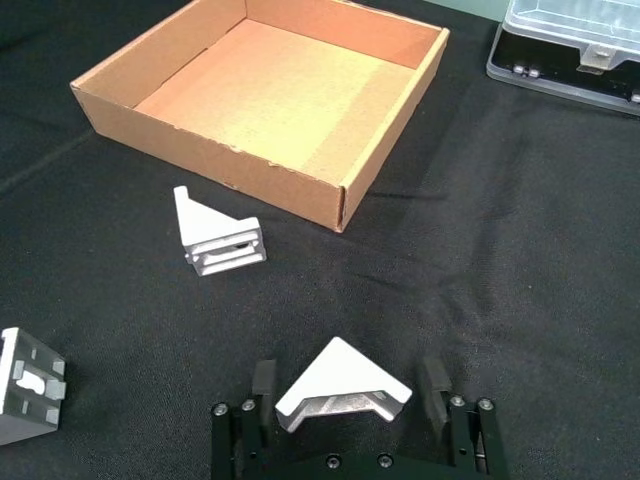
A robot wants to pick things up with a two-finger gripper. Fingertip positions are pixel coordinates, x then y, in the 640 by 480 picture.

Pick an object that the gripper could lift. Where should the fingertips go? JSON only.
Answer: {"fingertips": [[328, 336], [342, 435]]}

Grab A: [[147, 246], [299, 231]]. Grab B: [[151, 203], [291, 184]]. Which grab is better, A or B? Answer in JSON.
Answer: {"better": "A", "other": "slips"}

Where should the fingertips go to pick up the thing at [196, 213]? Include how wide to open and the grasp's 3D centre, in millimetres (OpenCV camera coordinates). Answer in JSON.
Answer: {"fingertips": [[208, 199], [224, 284]], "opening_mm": 62, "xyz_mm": [-60, -1, 229]}

